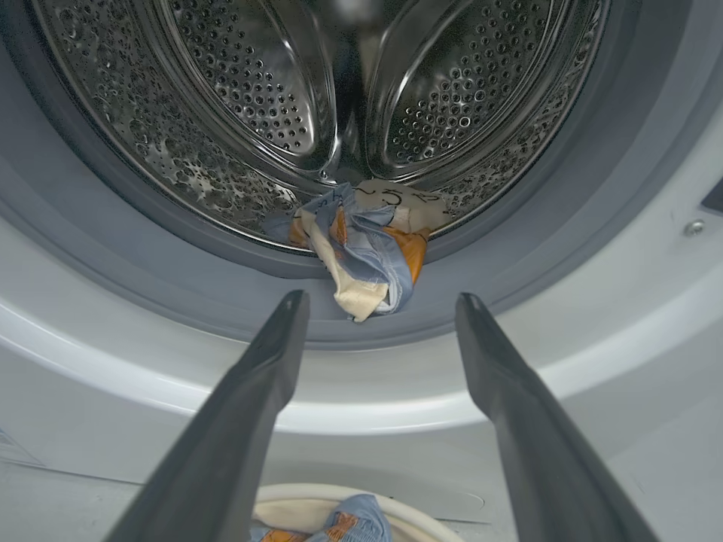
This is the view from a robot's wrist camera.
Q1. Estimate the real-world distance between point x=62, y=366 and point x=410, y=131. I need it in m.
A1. Close to 0.437 m.

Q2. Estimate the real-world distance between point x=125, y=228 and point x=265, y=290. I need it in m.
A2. Close to 0.091 m.

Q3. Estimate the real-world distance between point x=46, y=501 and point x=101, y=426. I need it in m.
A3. Close to 0.215 m.

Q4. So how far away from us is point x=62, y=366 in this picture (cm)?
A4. It's about 26.0 cm away.

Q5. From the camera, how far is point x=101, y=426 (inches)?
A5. It's roughly 12.9 in from the lens.

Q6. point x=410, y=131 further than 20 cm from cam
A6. Yes

